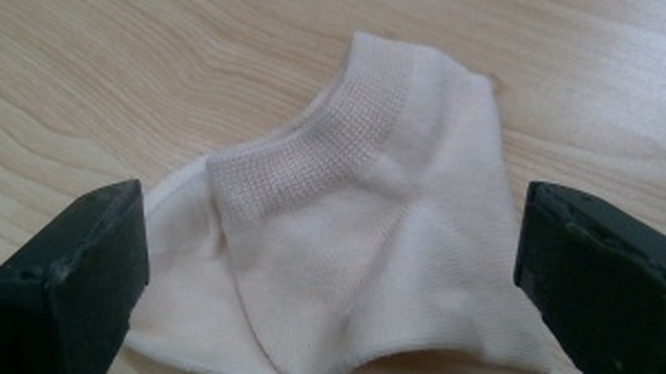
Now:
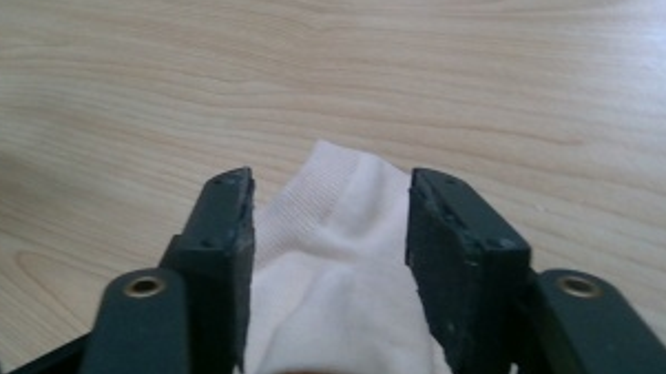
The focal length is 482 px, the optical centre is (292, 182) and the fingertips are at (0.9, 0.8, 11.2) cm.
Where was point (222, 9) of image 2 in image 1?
out of view
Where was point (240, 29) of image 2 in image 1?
[100, 32]
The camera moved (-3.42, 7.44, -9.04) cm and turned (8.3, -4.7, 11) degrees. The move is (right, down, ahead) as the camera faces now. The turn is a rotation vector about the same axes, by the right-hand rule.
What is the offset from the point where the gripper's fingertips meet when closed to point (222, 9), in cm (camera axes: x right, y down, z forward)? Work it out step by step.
In image 1: out of view, so can't triangulate
Estimated depth ≈ 30.5 cm
Right of the camera = (x - centre x) * depth / focal length = (222 - 292) * 30.5 / 482 = -4.4 cm
Down from the camera = (y - centre y) * depth / focal length = (9 - 182) * 30.5 / 482 = -10.9 cm
Offset = (right, down, depth) - fingertips = (-4.4, -10.9, 30.5) - (0.9, 0.8, 11.2) = (-5.3, -11.7, 19.3) cm
Would closing now pinch that exact spot? no
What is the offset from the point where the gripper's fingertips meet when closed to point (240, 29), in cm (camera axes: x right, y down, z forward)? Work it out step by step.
In image 1: (100, 32)
Lens distortion: small
With the camera's turn undone = (100, 32) rotated by (-8.3, 4.7, -11) degrees = (132, 142)
Shift in y = 142 - 29 = 113 px
Pixels from centre = 142 - 182 = -40 px
Depth = (focal length * move down - pixels from centre * move ahead) / shift = (482 * 7.44 - (-40) * (-9.04)) / 113 = (3586.08 - 361.6) / 113 = 3224.48 / 113 = 28.5 cm
Right of the camera = (x - centre x) * depth / focal length = (240 - 292) * 28.5 / 482 = -3.1 cm
Down from the camera = (y - centre y) * depth / focal length = (29 - 182) * 28.5 / 482 = -9.0 cm
Offset = (right, down, depth) - fingertips = (-3.1, -9.0, 28.5) - (0.9, 0.8, 11.2) = (-4.0, -9.8, 17.3) cm
Would closing now pinch that exact spot? no
